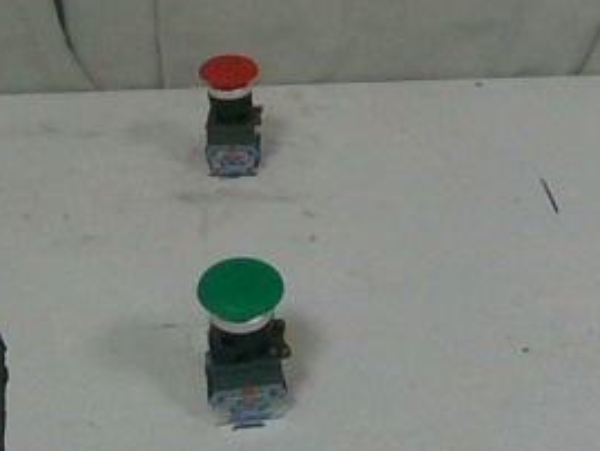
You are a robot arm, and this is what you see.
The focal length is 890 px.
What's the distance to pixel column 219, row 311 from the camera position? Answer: It's about 38.1 centimetres away.
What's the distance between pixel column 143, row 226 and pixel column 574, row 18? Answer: Roughly 36.1 centimetres in a straight line.
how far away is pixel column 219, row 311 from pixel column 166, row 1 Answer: It comes to 32.9 centimetres.
